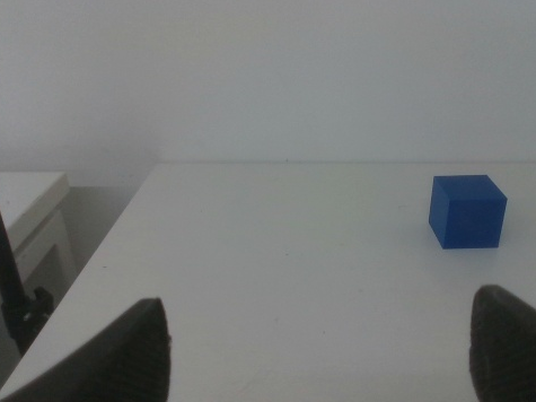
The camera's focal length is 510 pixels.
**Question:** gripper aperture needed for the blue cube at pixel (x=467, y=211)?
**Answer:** roughly 6.9 centimeters

